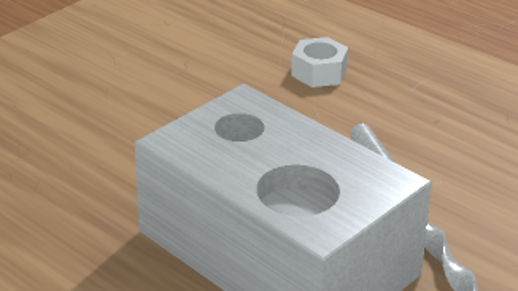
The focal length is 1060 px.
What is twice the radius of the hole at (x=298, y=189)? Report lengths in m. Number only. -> 0.023
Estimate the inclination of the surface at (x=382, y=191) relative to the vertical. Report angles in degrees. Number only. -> 90
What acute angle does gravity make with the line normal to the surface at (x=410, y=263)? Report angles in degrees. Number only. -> 90
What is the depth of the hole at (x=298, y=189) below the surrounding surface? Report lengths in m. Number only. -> 0.008
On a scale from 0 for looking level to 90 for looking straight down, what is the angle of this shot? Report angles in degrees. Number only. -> 35
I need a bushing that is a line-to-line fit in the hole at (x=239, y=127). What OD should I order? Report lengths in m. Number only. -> 0.015
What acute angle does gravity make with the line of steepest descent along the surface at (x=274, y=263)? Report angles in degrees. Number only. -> 0
